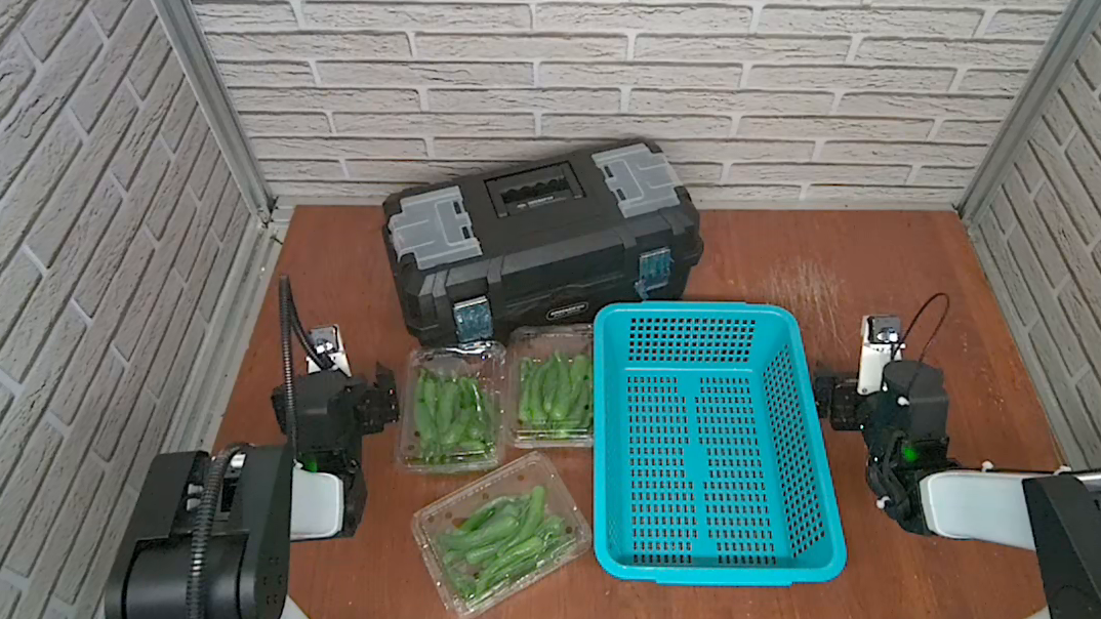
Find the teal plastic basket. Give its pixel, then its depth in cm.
(710, 455), 94.9 cm
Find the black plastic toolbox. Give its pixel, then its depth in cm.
(549, 243), 95.6 cm
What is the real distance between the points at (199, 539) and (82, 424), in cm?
49.1
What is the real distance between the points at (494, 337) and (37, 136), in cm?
54.1
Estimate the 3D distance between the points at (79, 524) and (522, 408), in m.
0.515
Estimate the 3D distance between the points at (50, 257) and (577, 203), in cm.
59.6
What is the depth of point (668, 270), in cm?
101.3
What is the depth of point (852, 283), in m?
1.139
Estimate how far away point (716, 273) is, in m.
1.147
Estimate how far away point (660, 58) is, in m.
1.068
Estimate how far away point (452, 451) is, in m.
0.922
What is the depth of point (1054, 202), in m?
1.063
